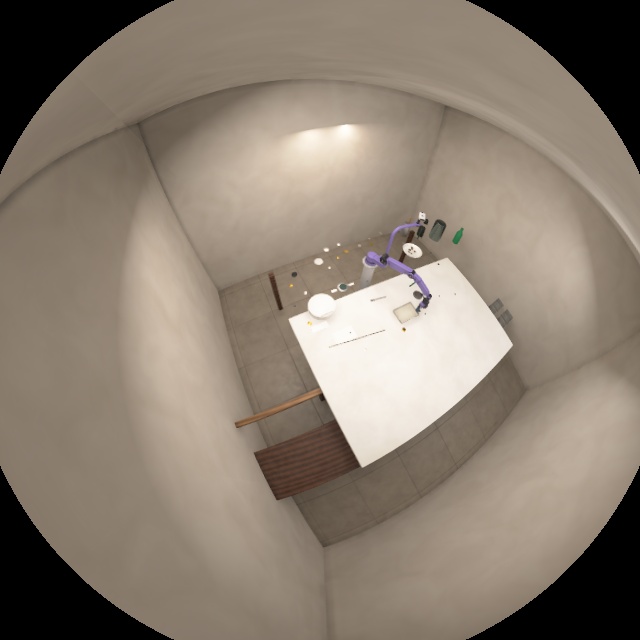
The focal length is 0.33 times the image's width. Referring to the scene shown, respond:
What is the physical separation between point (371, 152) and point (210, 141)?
1.963 m

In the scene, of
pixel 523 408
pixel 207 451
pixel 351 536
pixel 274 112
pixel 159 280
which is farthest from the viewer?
pixel 523 408

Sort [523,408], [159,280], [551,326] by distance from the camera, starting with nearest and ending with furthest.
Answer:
[159,280] → [551,326] → [523,408]

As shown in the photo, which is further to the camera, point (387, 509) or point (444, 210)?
point (444, 210)

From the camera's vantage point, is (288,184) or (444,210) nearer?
(288,184)

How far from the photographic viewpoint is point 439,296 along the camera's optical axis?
208.2 cm

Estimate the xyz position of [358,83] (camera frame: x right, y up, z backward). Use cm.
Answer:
(41.5, 254.7, -121.6)

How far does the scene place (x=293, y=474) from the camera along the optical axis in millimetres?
1476

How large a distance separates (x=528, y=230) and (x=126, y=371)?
12.490 feet

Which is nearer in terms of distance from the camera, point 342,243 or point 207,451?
point 207,451

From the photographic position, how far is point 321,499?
175.0cm

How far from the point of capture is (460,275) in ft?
7.405

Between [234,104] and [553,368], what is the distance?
196.65 inches

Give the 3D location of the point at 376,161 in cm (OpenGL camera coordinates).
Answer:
(77.5, 217.3, -226.8)

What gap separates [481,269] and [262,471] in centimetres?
389.2

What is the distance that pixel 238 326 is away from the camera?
2770mm

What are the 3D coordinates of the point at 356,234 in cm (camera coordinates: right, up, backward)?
(62.9, 147.4, -341.7)

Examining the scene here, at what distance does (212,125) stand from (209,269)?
1909 mm

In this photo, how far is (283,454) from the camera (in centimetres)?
156.4

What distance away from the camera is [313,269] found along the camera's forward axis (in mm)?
3254

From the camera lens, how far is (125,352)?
60.4 cm

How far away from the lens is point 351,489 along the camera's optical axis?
1806 mm

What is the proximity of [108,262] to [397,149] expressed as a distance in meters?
3.355
